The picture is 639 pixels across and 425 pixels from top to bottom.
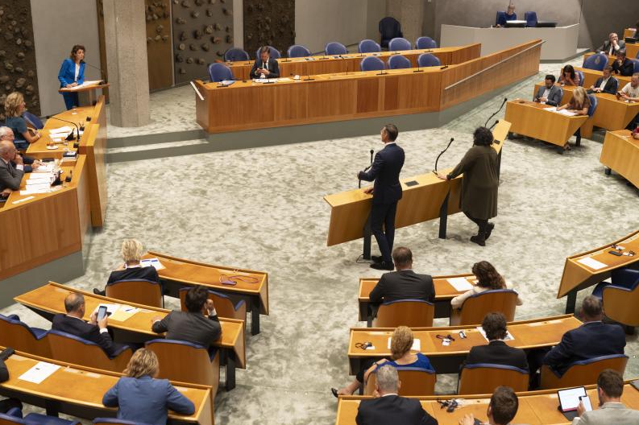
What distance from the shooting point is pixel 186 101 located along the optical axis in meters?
14.4

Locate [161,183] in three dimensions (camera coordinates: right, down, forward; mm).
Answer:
(-2223, -403, 10656)

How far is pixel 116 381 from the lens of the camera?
5154mm

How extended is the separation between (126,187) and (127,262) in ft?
13.7

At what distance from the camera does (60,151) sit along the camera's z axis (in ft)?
29.7

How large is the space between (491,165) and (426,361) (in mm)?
4054

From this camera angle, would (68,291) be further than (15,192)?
No

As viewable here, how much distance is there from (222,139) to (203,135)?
359 millimetres

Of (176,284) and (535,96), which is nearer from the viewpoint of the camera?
(176,284)

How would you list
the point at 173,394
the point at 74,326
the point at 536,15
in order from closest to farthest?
1. the point at 173,394
2. the point at 74,326
3. the point at 536,15

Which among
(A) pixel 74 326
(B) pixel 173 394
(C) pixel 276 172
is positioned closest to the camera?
(B) pixel 173 394

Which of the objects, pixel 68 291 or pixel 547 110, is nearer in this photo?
pixel 68 291

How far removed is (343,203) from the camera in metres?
8.07

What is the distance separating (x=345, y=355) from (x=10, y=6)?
9027 mm

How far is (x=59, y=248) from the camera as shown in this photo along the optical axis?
7833 millimetres

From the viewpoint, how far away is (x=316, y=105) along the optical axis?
41.5ft

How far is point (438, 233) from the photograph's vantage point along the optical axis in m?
9.31

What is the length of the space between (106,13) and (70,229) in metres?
5.09

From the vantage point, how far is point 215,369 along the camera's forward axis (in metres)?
5.80

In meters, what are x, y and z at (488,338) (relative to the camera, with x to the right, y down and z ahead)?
(1.18, 0.88, 5.30)

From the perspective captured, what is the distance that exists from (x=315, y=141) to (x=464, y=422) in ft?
28.3

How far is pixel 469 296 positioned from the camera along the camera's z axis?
20.5 feet

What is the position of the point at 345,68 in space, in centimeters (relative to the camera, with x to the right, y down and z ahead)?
(48, -272, 1425)
